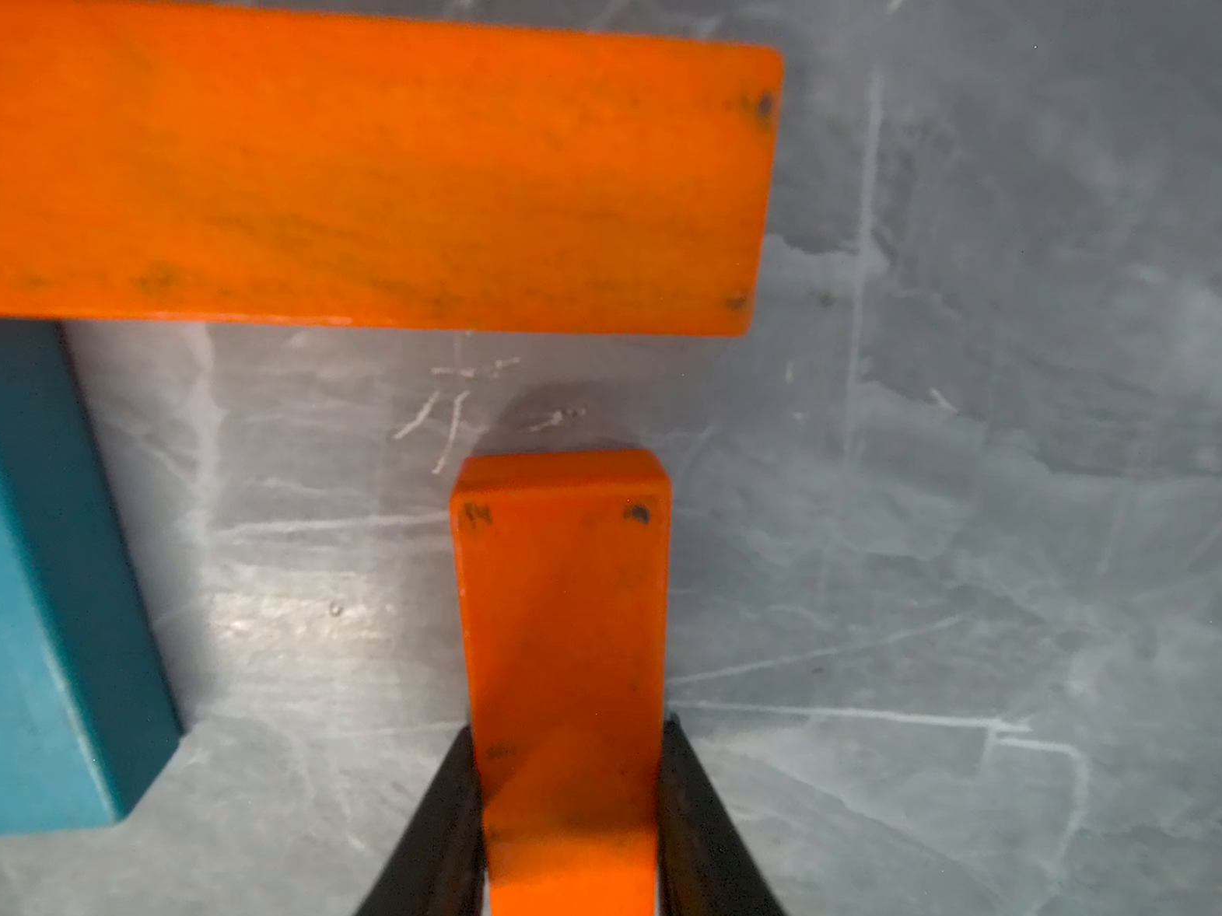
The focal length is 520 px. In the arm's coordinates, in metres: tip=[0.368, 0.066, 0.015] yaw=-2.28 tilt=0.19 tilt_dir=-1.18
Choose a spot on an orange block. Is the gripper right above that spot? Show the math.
Orange block: pixel (561, 519)
Where the gripper would land: (577, 755)
Gap right in the picture ≈ -0.003 m
Gap up in the picture ≈ 0.048 m
Picture right, in the arm's axes = (cos(yaw), sin(yaw)) = (cos(-2.28), sin(-2.28)) = (-0.651, -0.759)
Picture up, in the arm's axes = (-sin(yaw), cos(yaw)) = (0.759, -0.651)
Move = gap right × picture right + gap up × picture up = -0.003 × (-0.651, -0.759) + 0.048 × (0.759, -0.651) = (0.038, -0.029) m
New position = tip + move = (0.368, 0.066) + (0.038, -0.029) = (0.406, 0.037) m
Length of the move = √(0.038² + (-0.029)²) = 0.048 m
Lined up (within 0.02 m)? 0.048 ≥ 0.02, so no
